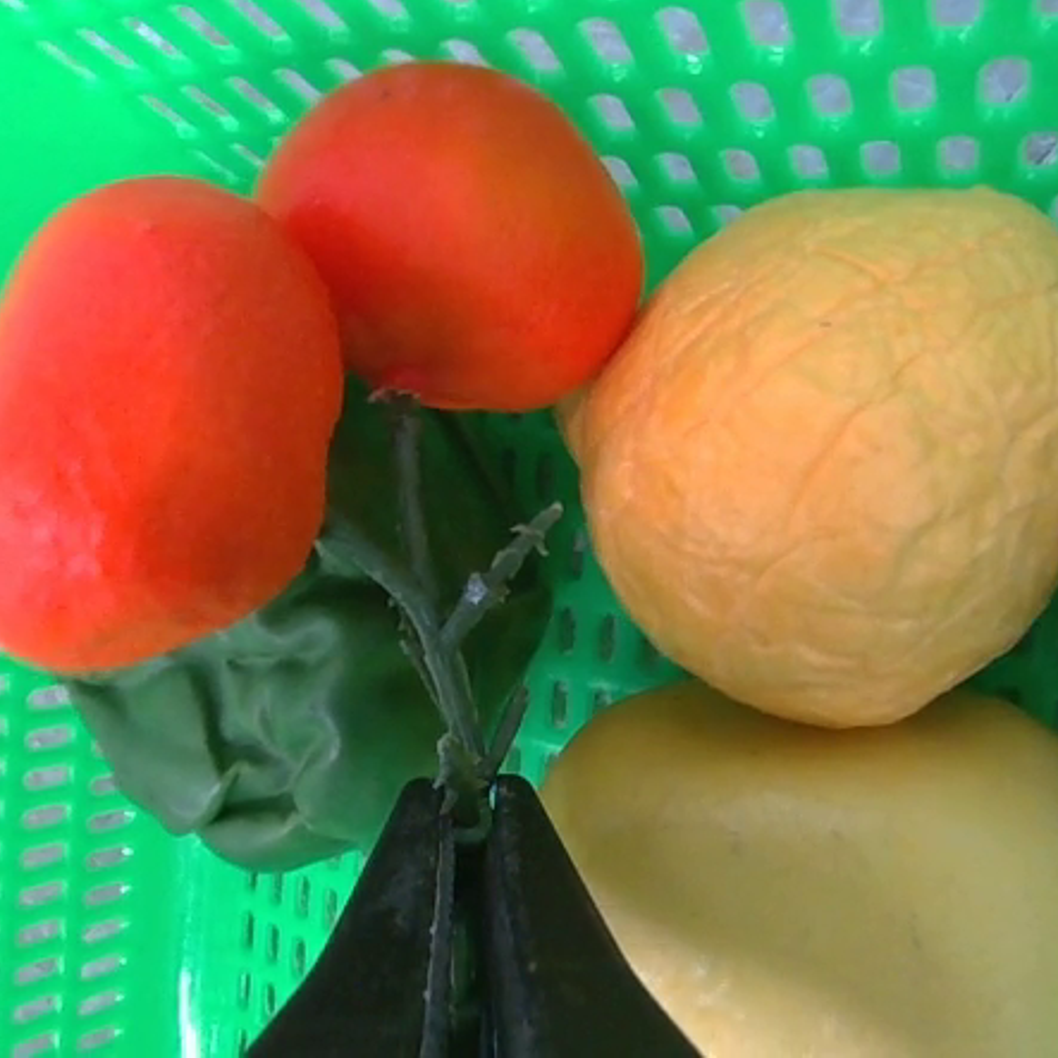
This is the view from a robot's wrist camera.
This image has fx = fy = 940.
The wrinkled dark green food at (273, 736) is the destination. Which way should the wrinkled orange-yellow fruit at (839, 443) be pushed: left or right? Answer: Left
Is the wrinkled dark green food on the right-hand or left-hand side of the smooth pale yellow fruit at (930, 884) in this picture? Answer: Left
To place the wrinkled orange-yellow fruit at (839, 443) at the smooth pale yellow fruit at (930, 884), would a person move it down or up in the picture? Answer: Down
